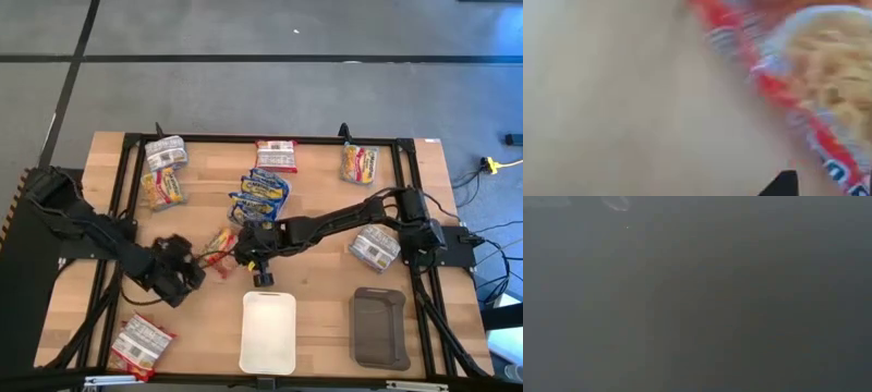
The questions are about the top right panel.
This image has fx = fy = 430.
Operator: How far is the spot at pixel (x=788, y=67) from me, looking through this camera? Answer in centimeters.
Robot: 12.9
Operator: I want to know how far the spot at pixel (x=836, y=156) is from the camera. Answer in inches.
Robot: 4.8
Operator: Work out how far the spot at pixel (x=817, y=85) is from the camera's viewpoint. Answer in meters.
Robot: 0.126
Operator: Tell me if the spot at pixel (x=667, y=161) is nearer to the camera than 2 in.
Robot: no
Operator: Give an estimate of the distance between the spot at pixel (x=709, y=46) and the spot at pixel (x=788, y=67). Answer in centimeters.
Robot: 3.5
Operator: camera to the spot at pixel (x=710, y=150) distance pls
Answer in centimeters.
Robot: 14.4
